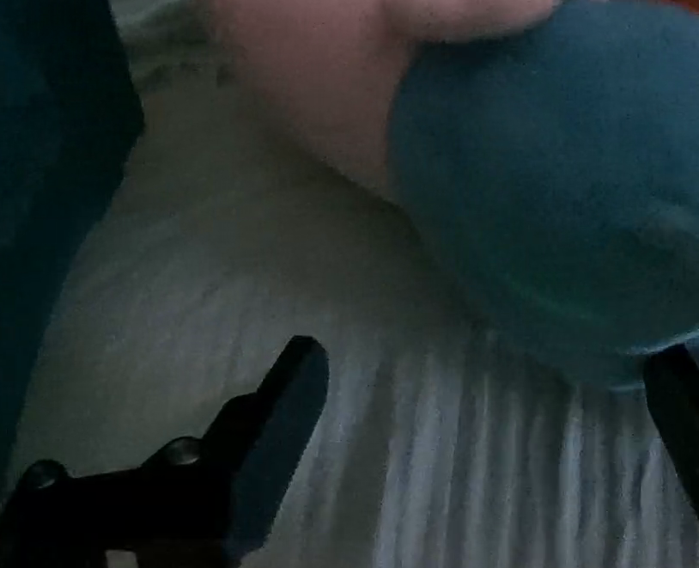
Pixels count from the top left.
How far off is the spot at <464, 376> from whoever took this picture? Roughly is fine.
17 cm
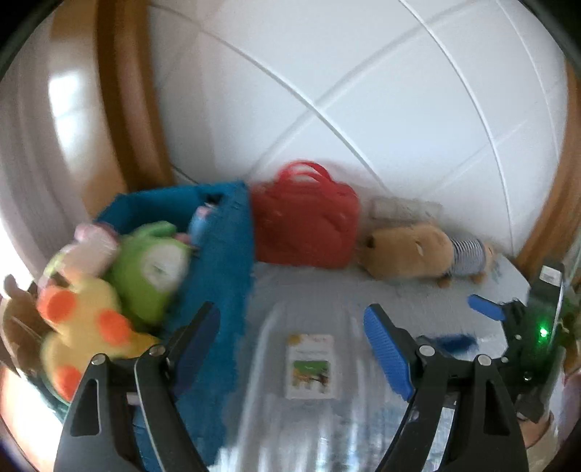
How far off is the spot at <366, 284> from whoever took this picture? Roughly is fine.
61 cm
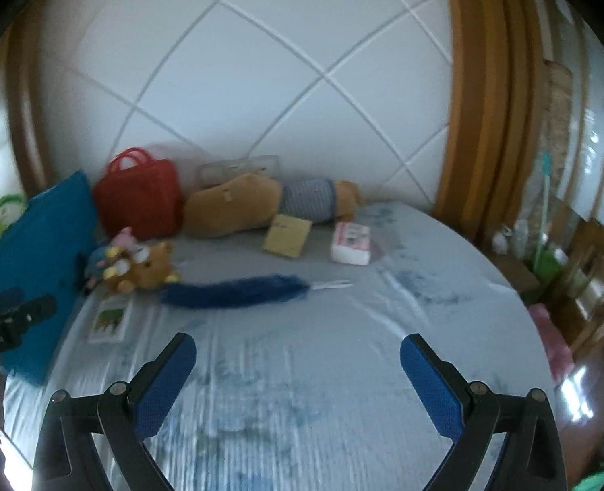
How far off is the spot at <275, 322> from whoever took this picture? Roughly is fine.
45 cm
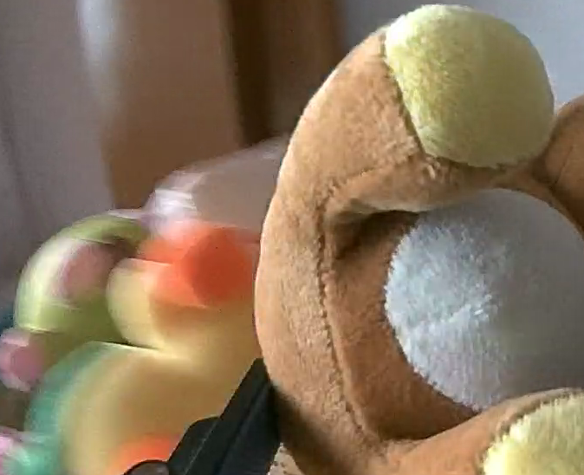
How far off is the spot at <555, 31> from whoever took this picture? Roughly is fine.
59 cm
